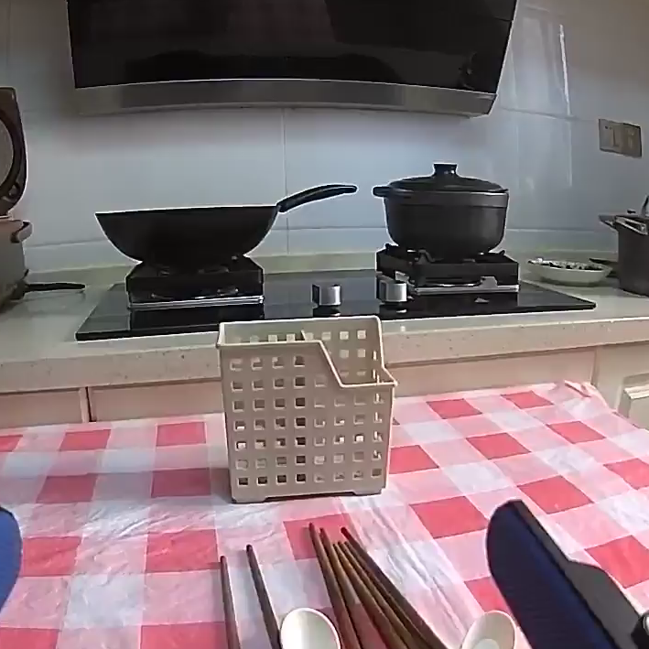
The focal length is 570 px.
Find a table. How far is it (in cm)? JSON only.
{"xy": [112, 482], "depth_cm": 53.6}
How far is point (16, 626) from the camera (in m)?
0.331
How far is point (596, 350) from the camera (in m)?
0.759
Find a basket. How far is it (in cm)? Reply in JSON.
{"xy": [308, 417], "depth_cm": 47.1}
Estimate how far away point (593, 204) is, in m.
1.326
